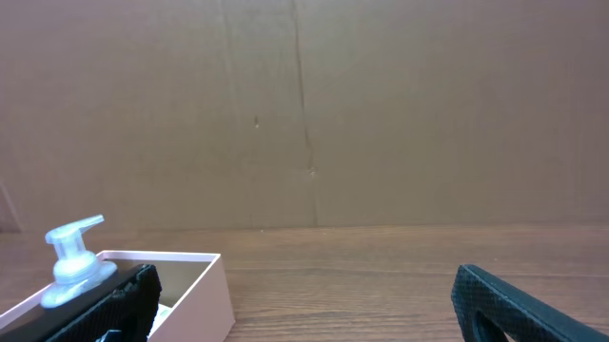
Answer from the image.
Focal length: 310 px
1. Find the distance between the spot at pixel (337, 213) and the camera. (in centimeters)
65.2 cm, roughly.
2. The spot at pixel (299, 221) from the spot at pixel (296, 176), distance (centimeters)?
About 10.5 cm.
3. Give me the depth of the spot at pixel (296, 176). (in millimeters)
It's roughly 644 mm from the lens.
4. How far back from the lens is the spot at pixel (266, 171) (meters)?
The camera is 0.654 m from the spot at pixel (266, 171).
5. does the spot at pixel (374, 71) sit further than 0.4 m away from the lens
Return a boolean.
true
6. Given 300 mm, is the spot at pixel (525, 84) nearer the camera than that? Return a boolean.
false
